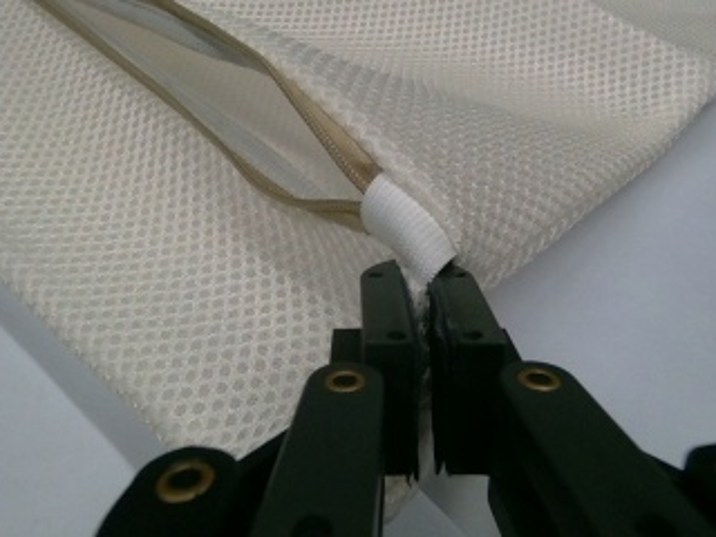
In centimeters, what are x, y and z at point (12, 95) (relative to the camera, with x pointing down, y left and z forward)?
(-6.3, 12.5, 17.9)

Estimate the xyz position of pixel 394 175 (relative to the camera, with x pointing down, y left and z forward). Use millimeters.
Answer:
(-21, -9, 112)

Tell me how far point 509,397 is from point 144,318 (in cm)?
9.2

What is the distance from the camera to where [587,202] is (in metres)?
0.150

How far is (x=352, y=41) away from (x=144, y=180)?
10.2 centimetres

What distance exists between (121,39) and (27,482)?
0.521 feet

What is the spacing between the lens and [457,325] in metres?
0.077

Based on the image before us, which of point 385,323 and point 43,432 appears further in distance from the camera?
point 43,432

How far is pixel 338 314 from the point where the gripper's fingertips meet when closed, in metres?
0.019

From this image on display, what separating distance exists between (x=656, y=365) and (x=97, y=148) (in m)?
0.193

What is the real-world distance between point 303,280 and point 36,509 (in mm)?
81

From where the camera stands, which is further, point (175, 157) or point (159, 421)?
point (175, 157)

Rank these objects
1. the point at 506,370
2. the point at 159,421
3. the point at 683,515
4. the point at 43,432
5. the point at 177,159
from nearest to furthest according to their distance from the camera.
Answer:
the point at 683,515 → the point at 506,370 → the point at 159,421 → the point at 43,432 → the point at 177,159

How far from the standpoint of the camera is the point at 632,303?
0.151m

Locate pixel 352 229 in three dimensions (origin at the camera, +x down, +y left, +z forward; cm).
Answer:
(-1.2, 0.1, 14.4)

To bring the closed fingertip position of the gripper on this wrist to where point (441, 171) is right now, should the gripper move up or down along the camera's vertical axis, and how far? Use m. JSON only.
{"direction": "up", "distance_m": 0.030}

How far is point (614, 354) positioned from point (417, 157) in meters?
0.084

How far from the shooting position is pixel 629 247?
6.41 inches

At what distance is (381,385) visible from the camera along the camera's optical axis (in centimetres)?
6.7

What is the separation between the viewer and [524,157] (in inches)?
5.85

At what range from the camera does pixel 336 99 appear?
13.1cm

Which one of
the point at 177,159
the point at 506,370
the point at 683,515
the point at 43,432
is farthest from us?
the point at 177,159

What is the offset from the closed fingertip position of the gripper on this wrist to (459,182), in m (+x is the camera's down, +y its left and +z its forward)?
(-0.028, -0.013, 0.008)

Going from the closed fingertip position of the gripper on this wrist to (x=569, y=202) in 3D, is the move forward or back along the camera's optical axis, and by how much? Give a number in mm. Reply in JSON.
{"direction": "forward", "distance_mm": 29}

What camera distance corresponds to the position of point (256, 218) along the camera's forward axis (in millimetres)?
151

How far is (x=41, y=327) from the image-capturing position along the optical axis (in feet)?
0.416
